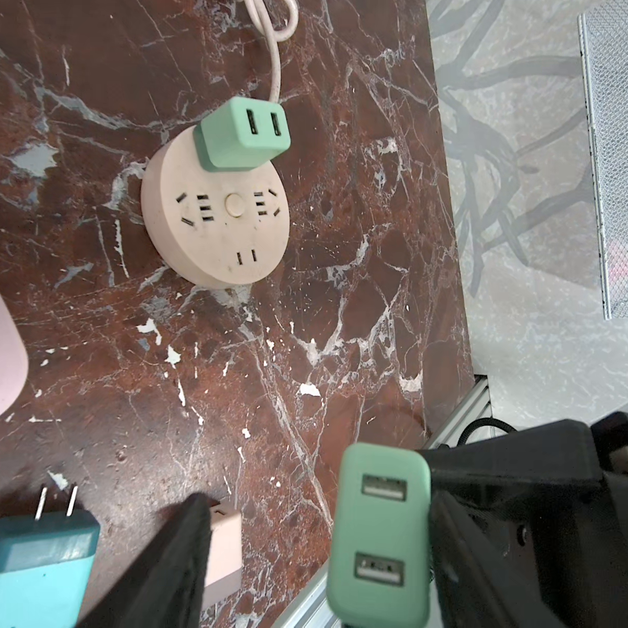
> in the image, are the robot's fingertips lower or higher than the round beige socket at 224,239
lower
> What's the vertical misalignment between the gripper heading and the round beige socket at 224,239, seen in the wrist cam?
up by 0.9 in
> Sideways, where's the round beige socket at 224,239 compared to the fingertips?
left by 2.4 in
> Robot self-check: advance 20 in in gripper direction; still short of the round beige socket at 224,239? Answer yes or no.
no
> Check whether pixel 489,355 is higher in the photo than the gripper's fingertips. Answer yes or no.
yes
